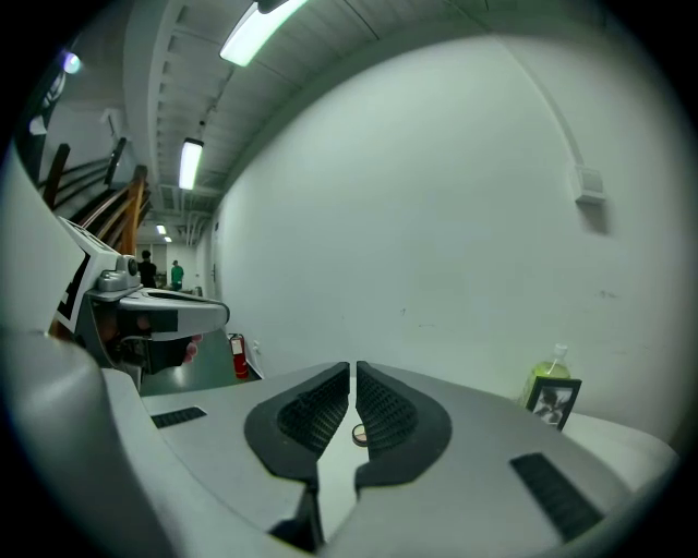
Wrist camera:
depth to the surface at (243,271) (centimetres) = 138.4
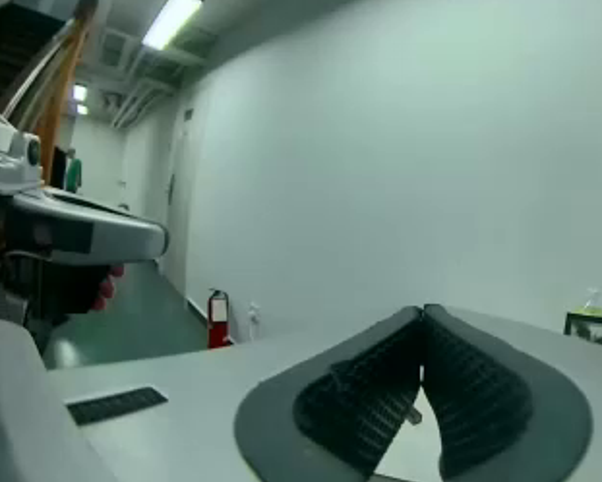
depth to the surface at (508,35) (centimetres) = 65.5
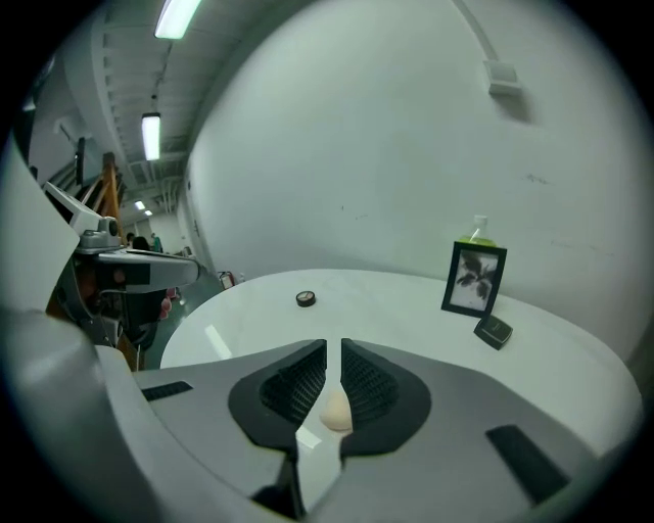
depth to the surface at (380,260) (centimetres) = 53.0
